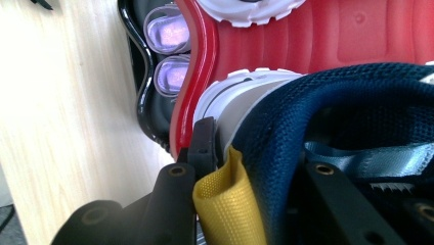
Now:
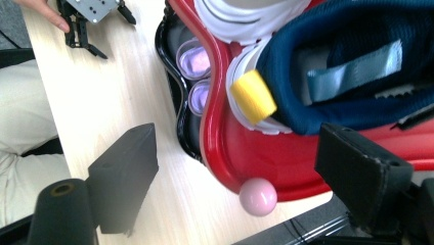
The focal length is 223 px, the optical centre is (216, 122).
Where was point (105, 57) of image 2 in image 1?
[49, 8]
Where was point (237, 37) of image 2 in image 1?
[231, 16]
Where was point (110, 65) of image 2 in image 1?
[55, 19]
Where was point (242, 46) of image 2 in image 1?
[233, 27]
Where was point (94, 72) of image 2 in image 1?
[32, 25]
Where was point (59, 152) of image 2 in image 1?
out of view
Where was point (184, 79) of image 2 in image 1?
[151, 51]
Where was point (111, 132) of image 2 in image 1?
[53, 101]
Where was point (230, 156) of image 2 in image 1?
hidden
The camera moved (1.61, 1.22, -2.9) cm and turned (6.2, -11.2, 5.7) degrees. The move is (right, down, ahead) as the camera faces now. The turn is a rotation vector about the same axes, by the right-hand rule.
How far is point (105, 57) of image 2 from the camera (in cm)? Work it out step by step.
In image 1: (49, 8)
Lens distortion: small
Without the rotation = (49, 8) rotated by (-6.2, 11.2, -5.7) degrees = (107, 60)
Disparity in y = 60 - 57 = 3 px, too small to triangulate
Depth ≈ 44.5 cm
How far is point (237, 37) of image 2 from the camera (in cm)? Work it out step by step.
In image 1: (231, 16)
Lens distortion: small
Without the rotation = (231, 16) rotated by (-6.2, 11.2, -5.7) degrees = (265, 39)
Disparity in x = 265 - 237 = 28 px
Pixels from centre = 265 - 216 = 49 px
Depth = (focal length · move right - pixels from centre · move ahead) / disparity = (223 · 1.61 - 49 · (-2.9)) / 28 = (359.03 - (-142.1)) / 28 = 501.13 / 28 = 17.9 cm
